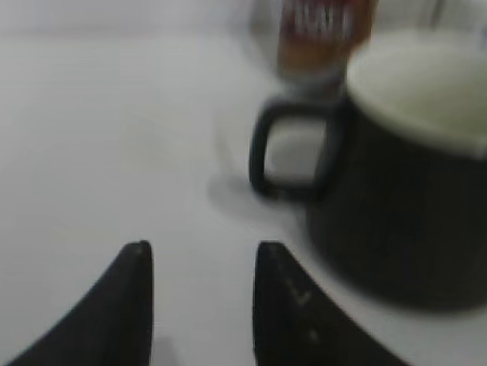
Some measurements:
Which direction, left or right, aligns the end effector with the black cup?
Right.
